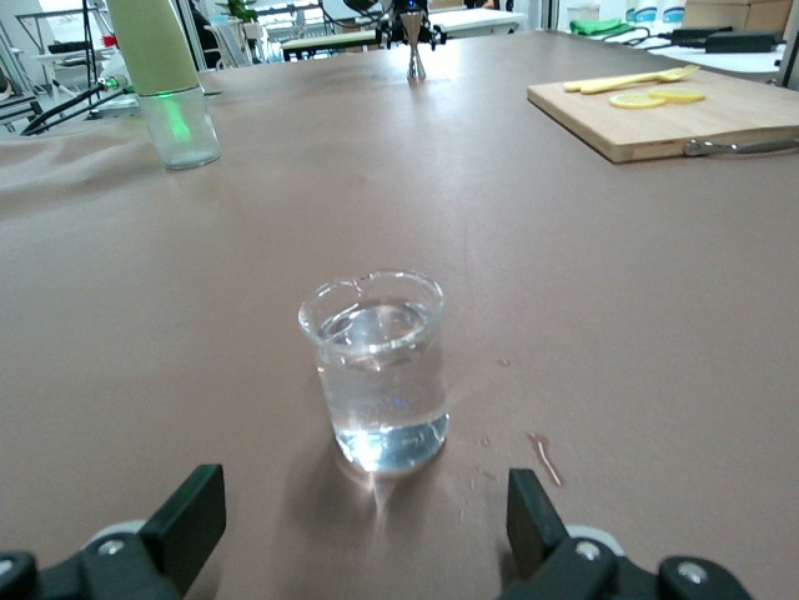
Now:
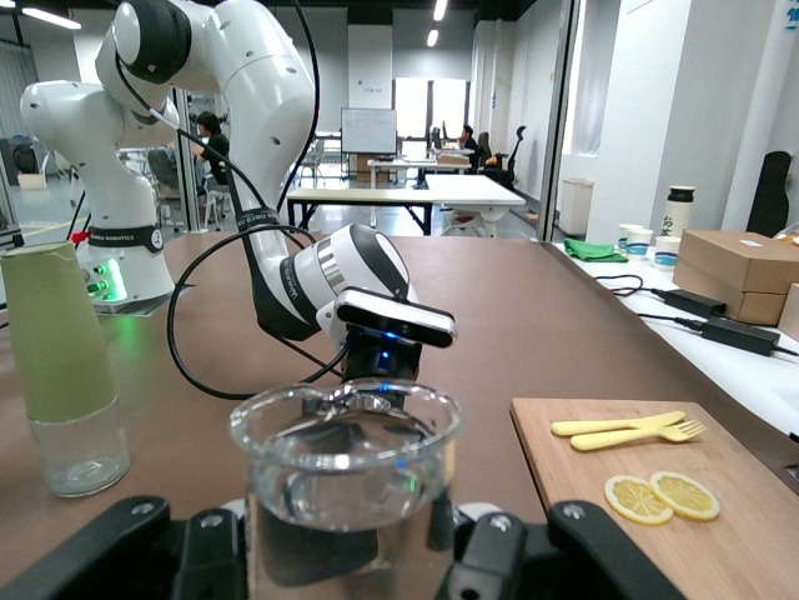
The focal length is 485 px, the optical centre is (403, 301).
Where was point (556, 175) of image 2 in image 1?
out of view
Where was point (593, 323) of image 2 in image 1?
[600, 58]
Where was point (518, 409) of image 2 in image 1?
[534, 89]
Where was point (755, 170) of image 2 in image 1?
out of view
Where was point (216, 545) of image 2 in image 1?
on the gripper
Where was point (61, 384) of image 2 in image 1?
[158, 58]
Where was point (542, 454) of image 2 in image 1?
[556, 99]
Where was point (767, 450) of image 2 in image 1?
[753, 77]
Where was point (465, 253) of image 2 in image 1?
[471, 45]
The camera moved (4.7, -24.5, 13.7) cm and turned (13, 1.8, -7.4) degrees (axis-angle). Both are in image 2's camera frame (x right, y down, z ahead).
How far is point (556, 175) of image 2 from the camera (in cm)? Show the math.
Same point in image 1: out of view, so can't triangulate
Depth by eye ≈ 151.8 cm
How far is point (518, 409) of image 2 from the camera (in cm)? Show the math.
Same point in image 1: (534, 89)
Lens distortion: small
Corrected for the turn = (534, 89) rotated by (-13, -1.8, 7.4) degrees = (527, 227)
Shift in y = 227 - 409 = -182 px
Pixels from centre = 227 - 301 = -74 px
Depth = (focal length × move down - pixels from centre × move ahead) / shift = (485 × (-24.5) - (-74) × 13.7) / (-182) = (-11882.5 - (-1013.8)) / (-182) = -10868.7 / (-182) = 59.7 cm
